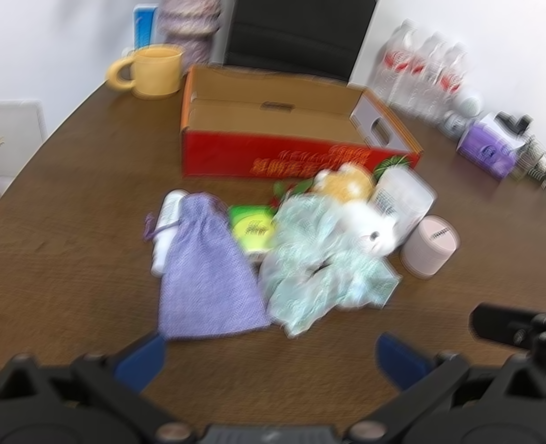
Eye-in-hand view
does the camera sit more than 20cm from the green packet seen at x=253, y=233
Yes.

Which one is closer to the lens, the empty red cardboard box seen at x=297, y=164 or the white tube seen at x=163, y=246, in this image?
The white tube sits closer.

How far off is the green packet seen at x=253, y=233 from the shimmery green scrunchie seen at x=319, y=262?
I get 7.7cm.

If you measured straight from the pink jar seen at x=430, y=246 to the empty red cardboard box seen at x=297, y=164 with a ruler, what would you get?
The distance is about 19.5cm.

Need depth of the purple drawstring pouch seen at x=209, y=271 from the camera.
30.0cm.

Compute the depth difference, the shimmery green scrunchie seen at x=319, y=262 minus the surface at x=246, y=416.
7.7cm farther.

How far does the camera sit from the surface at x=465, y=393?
Estimated at 7.9cm.

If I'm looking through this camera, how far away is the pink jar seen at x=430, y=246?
It's about 34.7cm away.

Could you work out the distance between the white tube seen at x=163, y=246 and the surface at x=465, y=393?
It comes to 27.8cm.

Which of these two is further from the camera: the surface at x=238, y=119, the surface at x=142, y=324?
The surface at x=238, y=119 is farther.

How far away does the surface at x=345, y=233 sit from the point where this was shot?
Approximately 33.5cm.

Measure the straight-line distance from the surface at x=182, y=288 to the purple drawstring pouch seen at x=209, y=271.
~3.1cm

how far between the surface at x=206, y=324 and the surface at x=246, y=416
The distance is about 8.6cm.

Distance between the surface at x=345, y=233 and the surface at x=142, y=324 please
I'd say 21.6cm.

